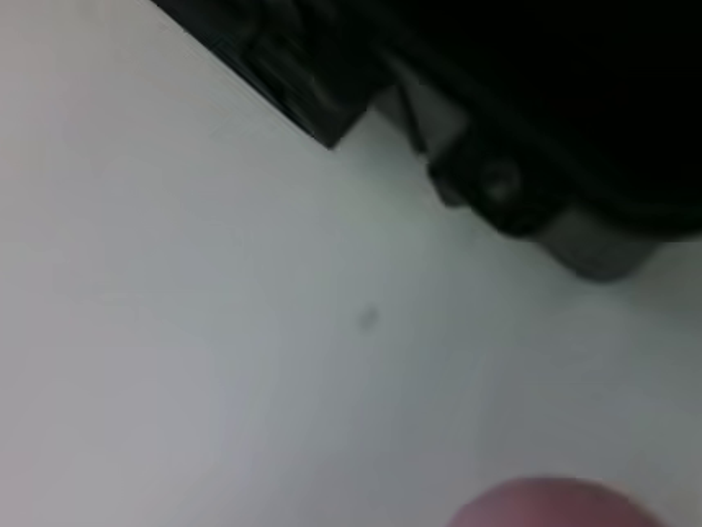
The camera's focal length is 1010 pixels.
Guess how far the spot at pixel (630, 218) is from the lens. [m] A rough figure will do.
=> 0.15 m
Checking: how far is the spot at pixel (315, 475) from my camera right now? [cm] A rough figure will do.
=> 25 cm
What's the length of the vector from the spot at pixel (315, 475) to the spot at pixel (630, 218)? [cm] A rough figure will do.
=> 12 cm
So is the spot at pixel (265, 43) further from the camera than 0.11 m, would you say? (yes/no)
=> Yes
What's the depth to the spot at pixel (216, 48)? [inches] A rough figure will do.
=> 10 in
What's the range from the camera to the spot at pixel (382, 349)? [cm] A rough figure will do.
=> 25 cm
